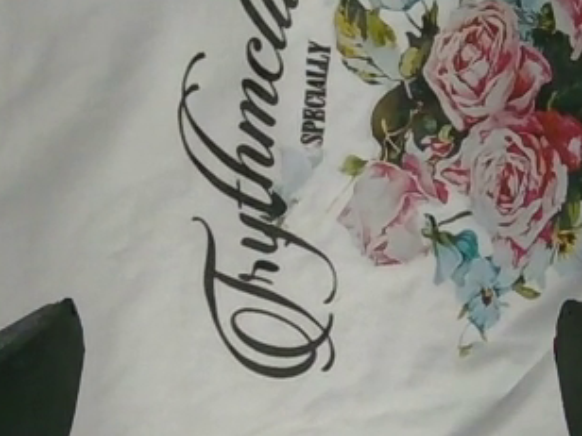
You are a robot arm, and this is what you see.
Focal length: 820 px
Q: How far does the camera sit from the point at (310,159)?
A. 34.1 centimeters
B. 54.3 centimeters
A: A. 34.1 centimeters
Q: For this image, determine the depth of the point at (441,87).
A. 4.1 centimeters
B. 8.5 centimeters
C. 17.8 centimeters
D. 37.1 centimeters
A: D. 37.1 centimeters
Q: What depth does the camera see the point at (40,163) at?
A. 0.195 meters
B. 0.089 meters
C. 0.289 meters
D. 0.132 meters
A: C. 0.289 meters
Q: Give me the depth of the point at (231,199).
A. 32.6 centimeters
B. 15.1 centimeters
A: A. 32.6 centimeters
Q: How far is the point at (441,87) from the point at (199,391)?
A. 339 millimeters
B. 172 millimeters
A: B. 172 millimeters
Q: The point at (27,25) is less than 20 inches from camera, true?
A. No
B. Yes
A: B. Yes
